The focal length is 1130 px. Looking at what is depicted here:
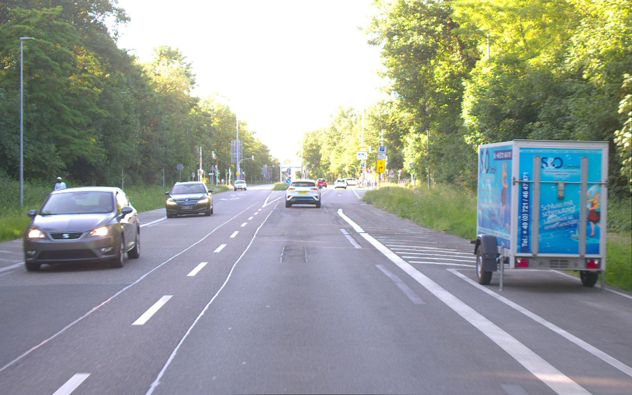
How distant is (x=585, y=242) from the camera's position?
1550 cm

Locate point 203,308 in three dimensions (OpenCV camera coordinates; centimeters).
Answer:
(-129, 134, 1326)

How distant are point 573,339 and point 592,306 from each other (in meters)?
3.32

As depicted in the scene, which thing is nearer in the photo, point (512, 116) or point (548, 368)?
point (548, 368)

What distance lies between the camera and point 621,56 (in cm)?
3303

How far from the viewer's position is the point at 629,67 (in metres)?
32.0

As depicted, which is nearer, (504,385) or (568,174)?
(504,385)

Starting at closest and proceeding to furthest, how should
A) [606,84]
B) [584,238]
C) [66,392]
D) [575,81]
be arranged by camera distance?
[66,392] < [584,238] < [606,84] < [575,81]

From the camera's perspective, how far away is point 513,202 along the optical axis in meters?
16.3

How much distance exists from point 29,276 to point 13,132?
43530 millimetres

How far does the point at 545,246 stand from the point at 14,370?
8386 mm

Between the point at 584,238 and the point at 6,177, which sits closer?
the point at 584,238

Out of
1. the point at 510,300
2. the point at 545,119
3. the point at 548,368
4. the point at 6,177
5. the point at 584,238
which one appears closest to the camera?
the point at 548,368

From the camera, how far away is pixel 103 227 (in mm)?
19772

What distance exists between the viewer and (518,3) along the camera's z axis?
48.6 meters

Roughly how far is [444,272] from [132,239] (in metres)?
5.51

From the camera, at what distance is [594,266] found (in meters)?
15.5

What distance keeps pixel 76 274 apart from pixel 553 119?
1086 inches

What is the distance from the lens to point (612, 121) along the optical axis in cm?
3370

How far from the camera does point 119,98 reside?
78931 millimetres

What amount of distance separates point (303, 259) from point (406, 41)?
51.3 m

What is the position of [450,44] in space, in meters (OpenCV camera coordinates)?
(7.99, -8.71, 66.20)

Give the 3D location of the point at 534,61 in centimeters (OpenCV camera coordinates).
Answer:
(876, -520, 4478)
